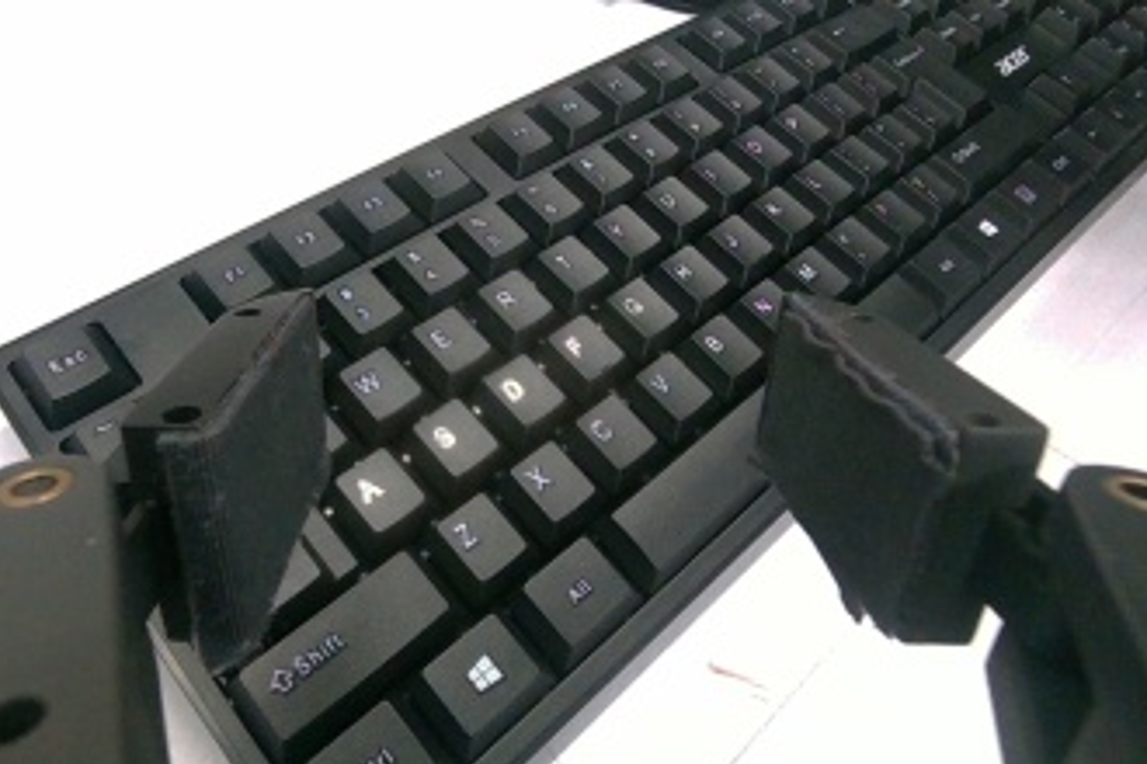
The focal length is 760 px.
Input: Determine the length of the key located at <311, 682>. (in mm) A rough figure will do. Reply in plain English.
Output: From one end to the other, the key located at <311, 682> is roughly 37 mm.
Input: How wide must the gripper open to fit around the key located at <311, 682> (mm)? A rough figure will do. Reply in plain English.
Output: The width of the key located at <311, 682> is 17 mm.
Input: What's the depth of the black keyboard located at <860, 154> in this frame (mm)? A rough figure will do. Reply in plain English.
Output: The camera is separated from the black keyboard located at <860, 154> by 215 mm.
